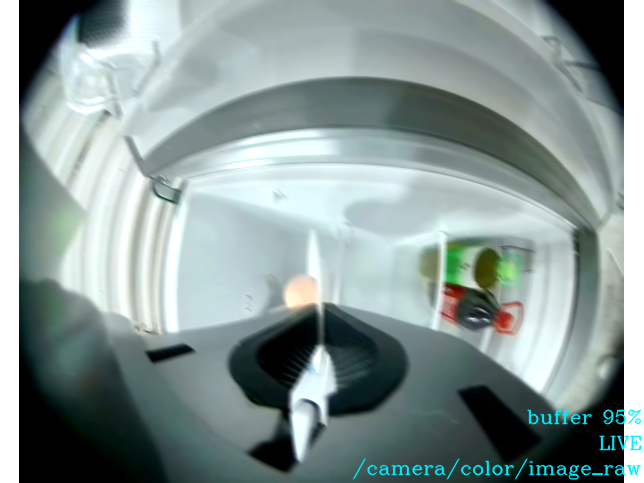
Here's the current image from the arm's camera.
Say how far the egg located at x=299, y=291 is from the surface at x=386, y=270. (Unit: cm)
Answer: 44.6 cm.
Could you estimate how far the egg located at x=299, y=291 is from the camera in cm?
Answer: 13.8 cm.
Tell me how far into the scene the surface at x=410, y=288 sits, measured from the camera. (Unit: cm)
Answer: 46.2 cm.
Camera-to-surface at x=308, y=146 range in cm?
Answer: 8.7 cm.
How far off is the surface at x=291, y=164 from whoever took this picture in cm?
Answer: 11.6 cm.
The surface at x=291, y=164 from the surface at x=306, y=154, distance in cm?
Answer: 2.2 cm.
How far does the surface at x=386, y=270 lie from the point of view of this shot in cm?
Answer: 49.7 cm.
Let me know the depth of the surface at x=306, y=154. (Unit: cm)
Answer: 10.0 cm.
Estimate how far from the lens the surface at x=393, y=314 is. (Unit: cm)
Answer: 46.9 cm.
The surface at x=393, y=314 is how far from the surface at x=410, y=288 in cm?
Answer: 11.4 cm.
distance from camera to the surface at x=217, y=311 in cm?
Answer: 22.0 cm.
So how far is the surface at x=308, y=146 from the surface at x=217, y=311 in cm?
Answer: 31.2 cm.
